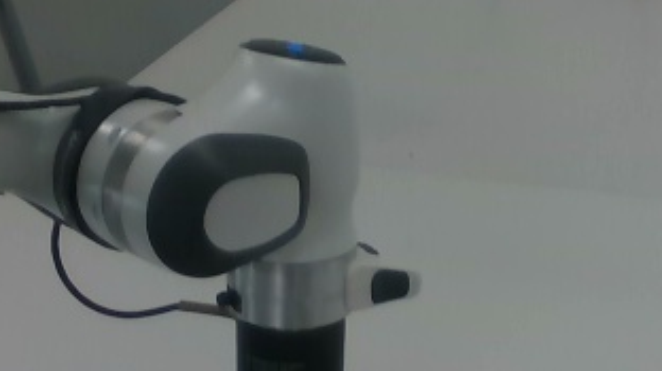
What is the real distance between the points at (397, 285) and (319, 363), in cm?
7.5
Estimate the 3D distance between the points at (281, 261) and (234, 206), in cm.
8.3
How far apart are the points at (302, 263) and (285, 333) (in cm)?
6.0
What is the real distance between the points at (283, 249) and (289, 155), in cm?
7.2
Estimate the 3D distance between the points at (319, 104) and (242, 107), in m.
0.052
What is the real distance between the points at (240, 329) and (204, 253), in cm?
12.6
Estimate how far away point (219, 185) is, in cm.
73.2
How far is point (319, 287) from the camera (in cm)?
82.8
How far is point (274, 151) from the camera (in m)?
0.760
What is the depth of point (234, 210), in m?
0.743
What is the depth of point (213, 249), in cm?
74.3
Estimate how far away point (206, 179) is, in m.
0.728
